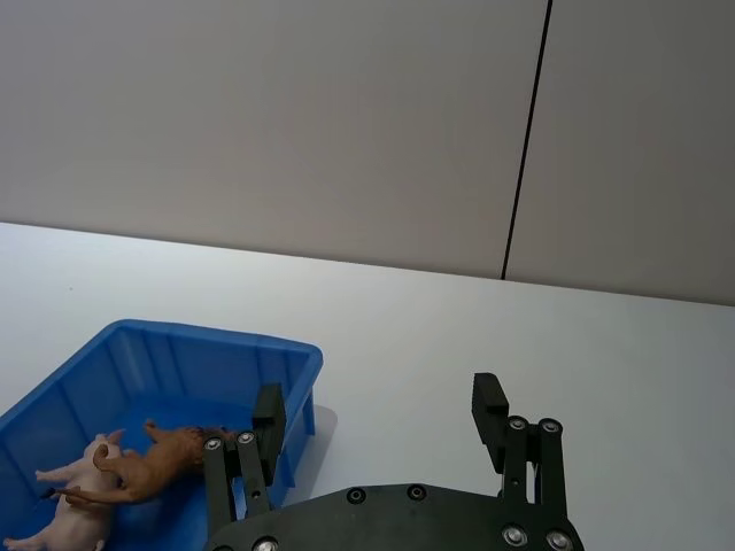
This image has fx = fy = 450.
The camera is separated from the brown doll seen at (154, 464) by 0.282 m.
The camera depth at point (182, 333) is 0.349 m.
Straight-line distance, the pink doll seen at (80, 522) to the brown doll seen at (154, 464): 0.047 m.
The straight-line distance between the bin seen at (173, 350) and point (637, 369) is 0.405 m.
The pink doll seen at (80, 522) has a depth from the camera of 0.263 m.
